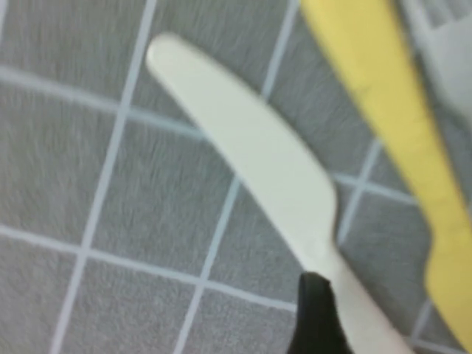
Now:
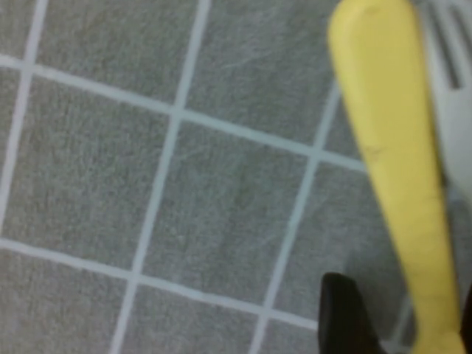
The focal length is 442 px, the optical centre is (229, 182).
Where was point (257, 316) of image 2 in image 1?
[355, 191]
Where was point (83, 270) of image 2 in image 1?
[204, 139]
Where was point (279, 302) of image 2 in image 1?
[376, 178]
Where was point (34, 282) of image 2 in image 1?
[158, 149]
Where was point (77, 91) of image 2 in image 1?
out of view
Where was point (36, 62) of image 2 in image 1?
out of view
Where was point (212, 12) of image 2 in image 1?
out of view
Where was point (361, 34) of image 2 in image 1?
out of view
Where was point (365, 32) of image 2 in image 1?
out of view
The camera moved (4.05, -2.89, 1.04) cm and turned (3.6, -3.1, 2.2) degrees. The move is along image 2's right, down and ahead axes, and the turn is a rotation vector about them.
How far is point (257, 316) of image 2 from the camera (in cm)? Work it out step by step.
In image 1: (355, 191)
Lens distortion: small
With the camera's turn undone = (355, 191) rotated by (-3.6, 3.1, -2.2) degrees = (383, 214)
Disparity in x = 383 - 257 = 126 px
Pixels from centre = 383 - 229 = 154 px
Depth = (focal length × move right - pixels from centre × move ahead) / disparity = (442 × 4.05 - 154 × 1.04) / 126 = (1790.1 - 160.16) / 126 = 1629.94 / 126 = 12.9 cm
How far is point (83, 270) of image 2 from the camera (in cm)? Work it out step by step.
In image 1: (204, 139)
Lens distortion: small
With the camera's turn undone = (204, 139) rotated by (-3.6, 3.1, -2.2) degrees = (227, 167)
Disparity in x = 227 - 83 = 144 px
Pixels from centre = 227 - 229 = -2 px
Depth = (focal length × move right - pixels from centre × move ahead) / disparity = (442 × 4.05 - (-2) × 1.04) / 144 = (1790.1 - (-2.08)) / 144 = 1792.18 / 144 = 12.4 cm
